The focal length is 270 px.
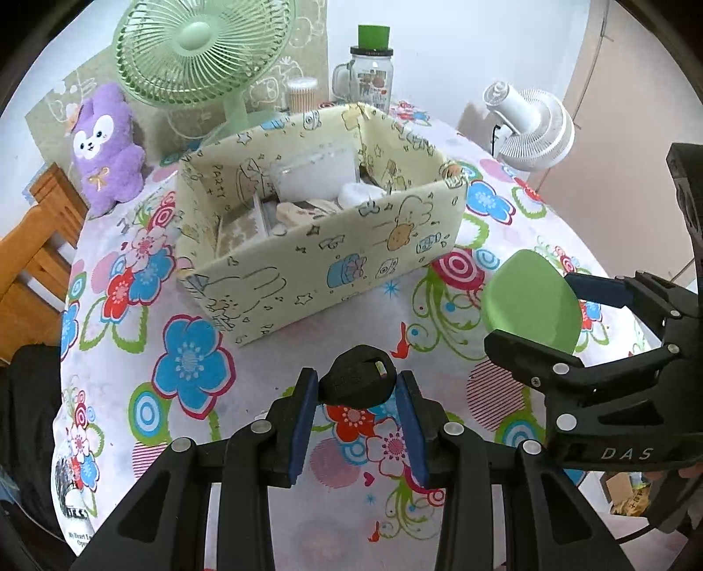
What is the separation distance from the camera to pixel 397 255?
191 mm

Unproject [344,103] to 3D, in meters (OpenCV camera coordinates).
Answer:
(-0.018, -0.386, 0.406)

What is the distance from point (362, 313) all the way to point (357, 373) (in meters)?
0.098

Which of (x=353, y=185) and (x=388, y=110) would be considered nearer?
(x=353, y=185)

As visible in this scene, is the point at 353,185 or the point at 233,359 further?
the point at 353,185

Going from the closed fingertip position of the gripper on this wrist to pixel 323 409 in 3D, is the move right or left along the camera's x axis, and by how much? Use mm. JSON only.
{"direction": "left", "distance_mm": 21}

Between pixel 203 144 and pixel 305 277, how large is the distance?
1.190 feet

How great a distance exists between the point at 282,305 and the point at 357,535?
172 mm

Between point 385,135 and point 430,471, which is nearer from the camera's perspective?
point 430,471

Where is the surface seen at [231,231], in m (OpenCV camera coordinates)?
(-0.097, -0.059, 0.193)

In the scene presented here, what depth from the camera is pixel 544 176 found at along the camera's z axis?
0.942 metres

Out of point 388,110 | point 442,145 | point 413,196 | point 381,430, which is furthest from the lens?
point 388,110

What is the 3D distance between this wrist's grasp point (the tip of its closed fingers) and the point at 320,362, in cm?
7.3

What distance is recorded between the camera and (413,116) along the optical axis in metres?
0.417

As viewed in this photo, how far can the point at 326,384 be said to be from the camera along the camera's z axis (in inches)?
4.84

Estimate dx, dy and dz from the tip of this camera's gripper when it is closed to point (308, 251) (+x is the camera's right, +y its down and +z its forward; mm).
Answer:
(-24, -65, 12)

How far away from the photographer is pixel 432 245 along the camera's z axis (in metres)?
0.203

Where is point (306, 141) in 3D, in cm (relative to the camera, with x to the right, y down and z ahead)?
(-4.6, -16.0, 22.4)

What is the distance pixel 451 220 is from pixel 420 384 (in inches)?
4.91

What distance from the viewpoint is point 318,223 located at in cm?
13.3

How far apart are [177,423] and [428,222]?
24.5 cm

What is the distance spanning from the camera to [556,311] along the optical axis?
0.133m

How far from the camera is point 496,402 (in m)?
0.184

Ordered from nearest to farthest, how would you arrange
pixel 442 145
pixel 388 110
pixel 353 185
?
pixel 353 185 → pixel 442 145 → pixel 388 110

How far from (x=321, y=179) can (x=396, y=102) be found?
1.321 feet

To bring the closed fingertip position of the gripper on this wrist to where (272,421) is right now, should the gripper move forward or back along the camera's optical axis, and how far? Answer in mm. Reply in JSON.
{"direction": "back", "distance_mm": 53}

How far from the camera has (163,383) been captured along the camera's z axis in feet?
0.598
